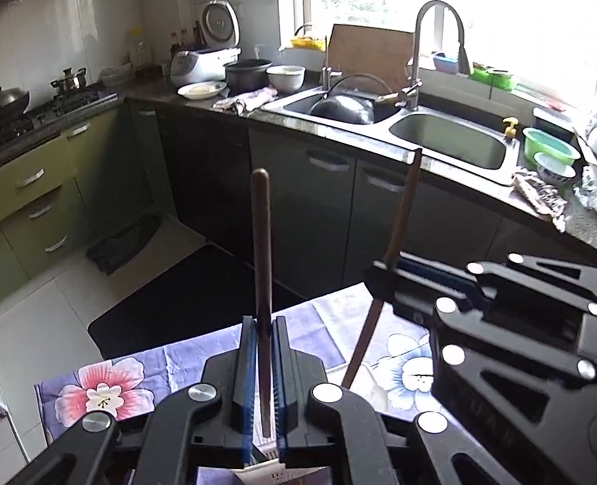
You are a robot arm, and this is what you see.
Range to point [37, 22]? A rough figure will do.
~1.2m.

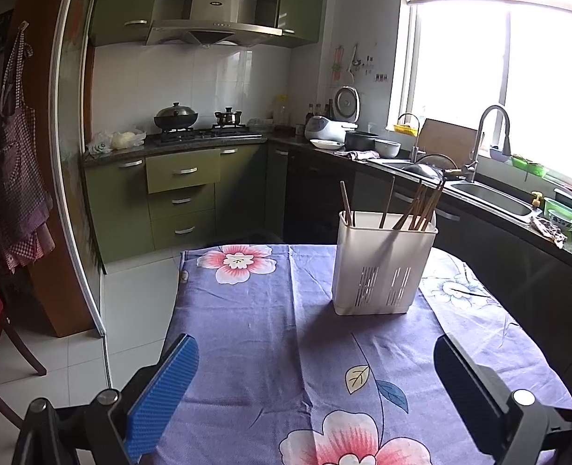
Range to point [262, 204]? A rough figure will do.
~2.2m.

